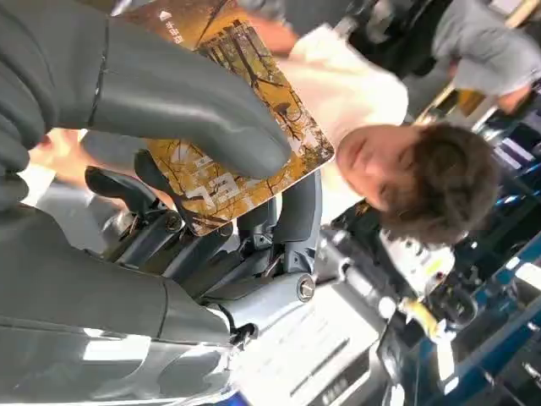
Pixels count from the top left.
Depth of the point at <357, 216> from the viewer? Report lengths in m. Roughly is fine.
1.85 meters
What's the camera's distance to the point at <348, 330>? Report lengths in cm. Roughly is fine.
637 centimeters
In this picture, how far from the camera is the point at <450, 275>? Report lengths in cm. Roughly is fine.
176 centimeters
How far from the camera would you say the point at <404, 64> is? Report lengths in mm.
2043 millimeters
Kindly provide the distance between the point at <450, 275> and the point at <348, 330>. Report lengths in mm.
5009 millimeters
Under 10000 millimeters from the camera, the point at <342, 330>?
yep
